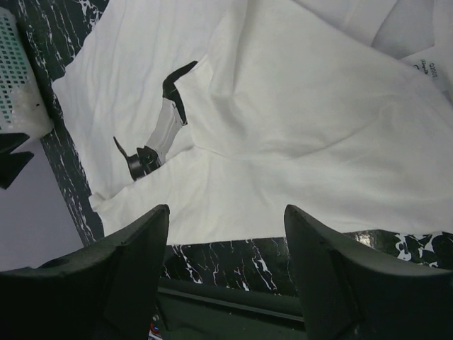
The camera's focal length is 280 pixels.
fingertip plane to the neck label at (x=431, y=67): 8.1 centimetres
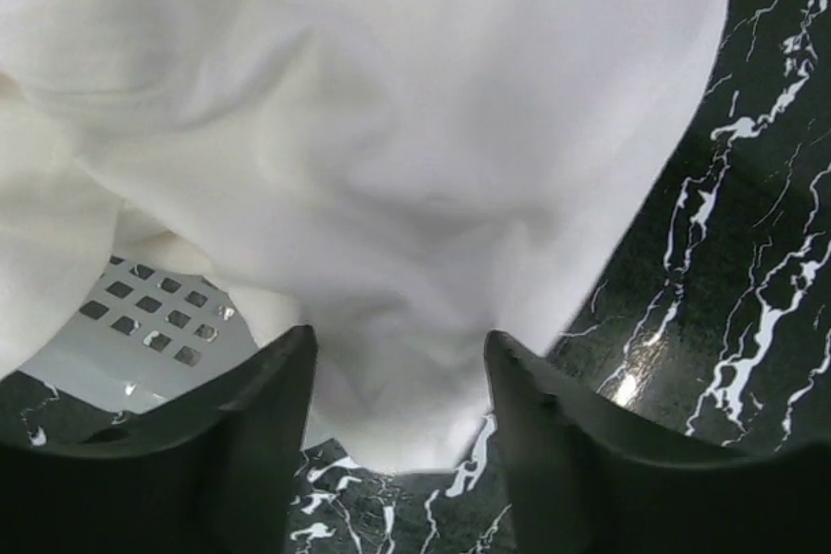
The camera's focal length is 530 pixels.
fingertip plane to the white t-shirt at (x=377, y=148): 1.9 centimetres
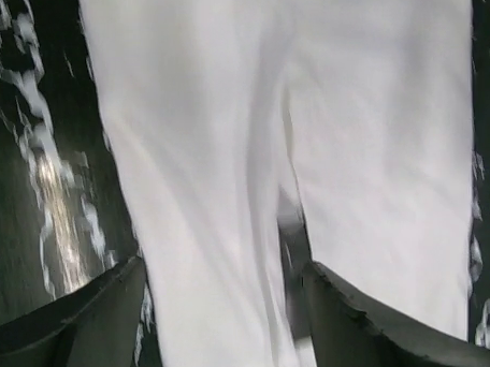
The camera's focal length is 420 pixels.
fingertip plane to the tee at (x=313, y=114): 13.2 centimetres
